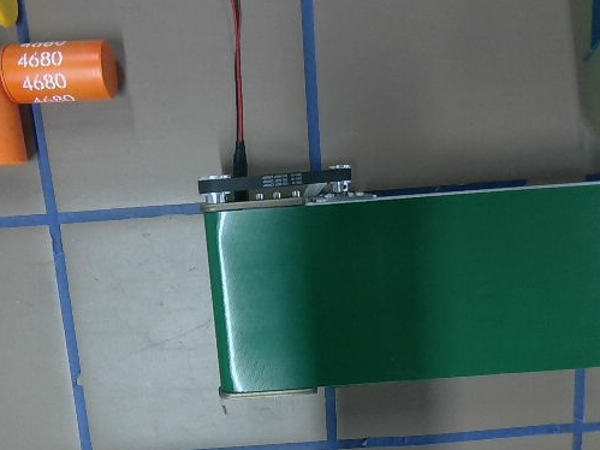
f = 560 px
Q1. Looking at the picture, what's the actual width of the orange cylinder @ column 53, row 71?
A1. Edge to edge, the orange cylinder @ column 53, row 71 spans 46 millimetres.

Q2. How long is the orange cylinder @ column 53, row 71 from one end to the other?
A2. From one end to the other, the orange cylinder @ column 53, row 71 is roughly 90 millimetres.

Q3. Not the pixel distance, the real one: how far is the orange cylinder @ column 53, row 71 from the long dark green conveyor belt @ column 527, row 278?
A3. The real-world distance between the orange cylinder @ column 53, row 71 and the long dark green conveyor belt @ column 527, row 278 is approximately 410 millimetres.

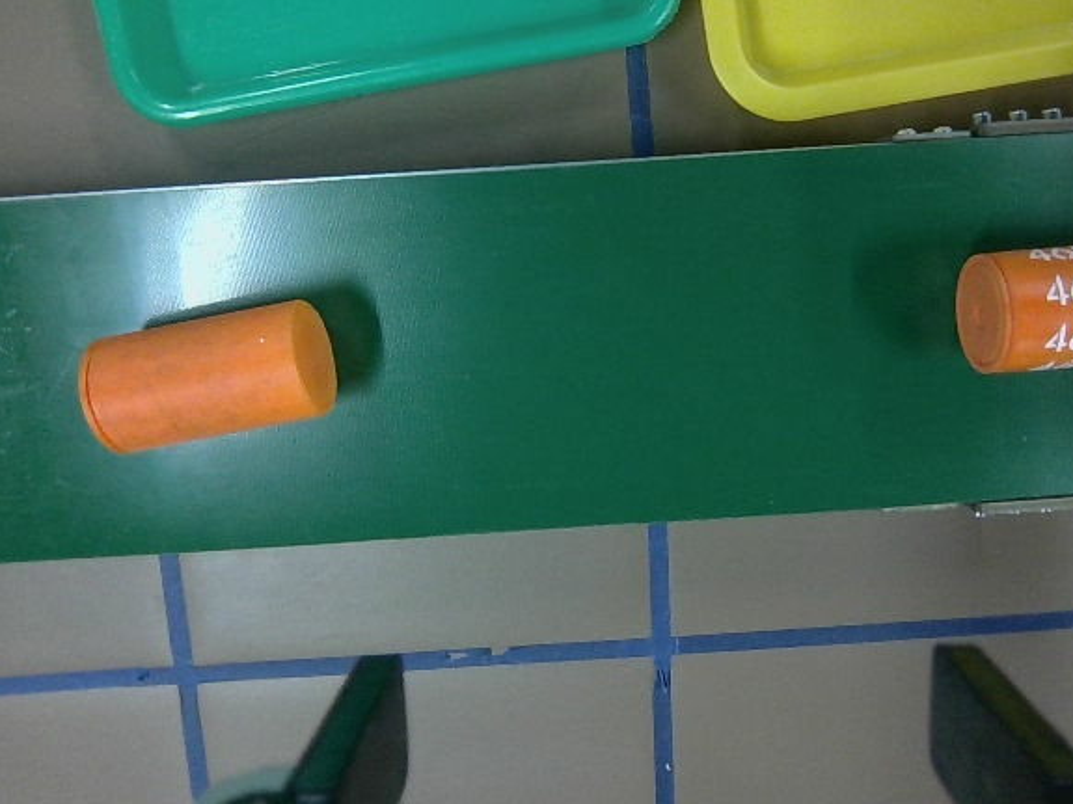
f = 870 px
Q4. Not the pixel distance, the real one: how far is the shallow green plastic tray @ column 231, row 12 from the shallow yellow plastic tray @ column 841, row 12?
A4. The real-world distance between the shallow green plastic tray @ column 231, row 12 and the shallow yellow plastic tray @ column 841, row 12 is approximately 278 millimetres.

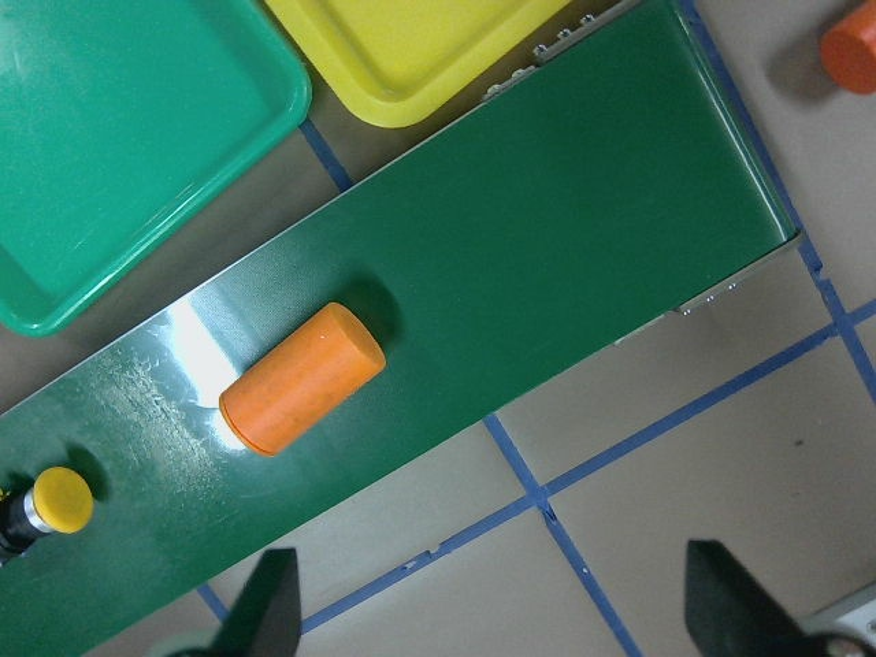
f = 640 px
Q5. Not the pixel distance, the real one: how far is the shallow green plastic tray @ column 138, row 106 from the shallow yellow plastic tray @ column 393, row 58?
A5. The real-world distance between the shallow green plastic tray @ column 138, row 106 and the shallow yellow plastic tray @ column 393, row 58 is approximately 163 millimetres.

